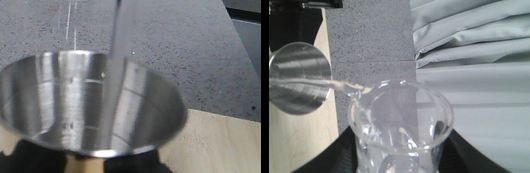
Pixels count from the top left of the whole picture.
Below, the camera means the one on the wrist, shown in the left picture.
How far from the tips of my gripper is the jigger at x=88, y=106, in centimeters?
approximately 2.0 centimeters
